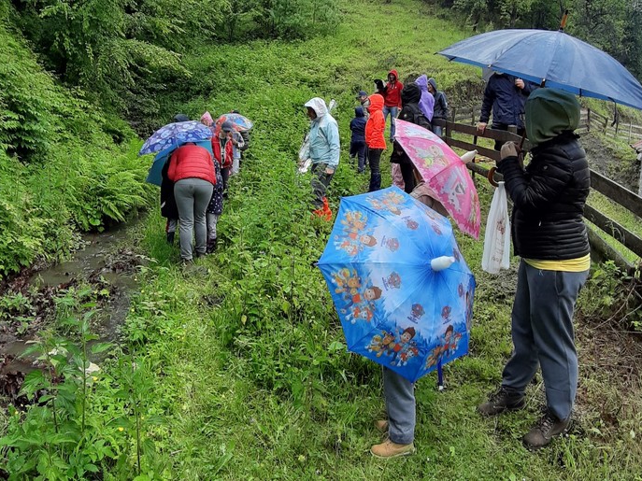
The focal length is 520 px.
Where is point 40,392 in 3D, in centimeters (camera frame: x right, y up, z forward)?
(-227, -123, 421)

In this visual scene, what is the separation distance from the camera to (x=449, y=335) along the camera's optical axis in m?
3.34

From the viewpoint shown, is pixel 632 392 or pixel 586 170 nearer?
pixel 586 170

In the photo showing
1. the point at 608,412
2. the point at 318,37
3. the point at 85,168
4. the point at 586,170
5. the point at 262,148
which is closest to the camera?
the point at 586,170

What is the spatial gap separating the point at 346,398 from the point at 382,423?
0.40 metres

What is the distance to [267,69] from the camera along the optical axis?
67.7 ft

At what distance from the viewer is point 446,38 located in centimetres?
3176

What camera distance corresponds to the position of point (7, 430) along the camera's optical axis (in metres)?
3.63

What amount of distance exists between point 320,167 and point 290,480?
4756 millimetres

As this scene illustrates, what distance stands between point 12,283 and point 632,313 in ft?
21.6

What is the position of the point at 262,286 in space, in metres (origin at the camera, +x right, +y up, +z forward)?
(-0.59, -0.46, 5.20)

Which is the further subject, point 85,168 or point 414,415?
point 85,168

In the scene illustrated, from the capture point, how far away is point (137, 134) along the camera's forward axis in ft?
43.2

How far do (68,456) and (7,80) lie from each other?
7544mm

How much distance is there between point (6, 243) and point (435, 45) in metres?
28.1

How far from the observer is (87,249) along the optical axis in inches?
291

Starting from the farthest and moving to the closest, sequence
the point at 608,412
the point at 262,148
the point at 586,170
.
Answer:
the point at 262,148, the point at 608,412, the point at 586,170

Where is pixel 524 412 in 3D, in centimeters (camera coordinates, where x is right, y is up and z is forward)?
(160, -135, 409)

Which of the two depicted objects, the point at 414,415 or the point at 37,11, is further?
the point at 37,11

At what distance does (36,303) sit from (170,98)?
43.6ft

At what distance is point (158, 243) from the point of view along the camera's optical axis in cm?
706

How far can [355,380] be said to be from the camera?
434 cm

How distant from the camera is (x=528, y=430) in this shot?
3891mm
